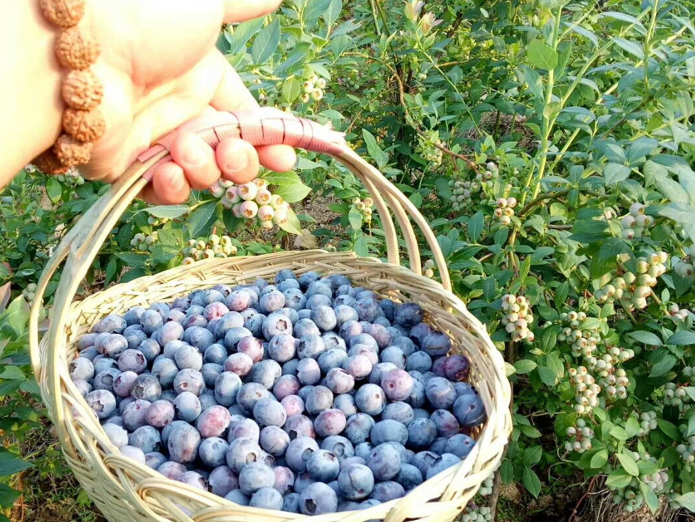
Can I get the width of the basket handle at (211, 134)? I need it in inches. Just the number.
6.1

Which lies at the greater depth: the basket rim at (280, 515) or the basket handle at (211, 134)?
basket handle

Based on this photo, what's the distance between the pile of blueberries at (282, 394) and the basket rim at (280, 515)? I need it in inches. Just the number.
4.0

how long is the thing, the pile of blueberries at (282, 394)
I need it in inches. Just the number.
8.1

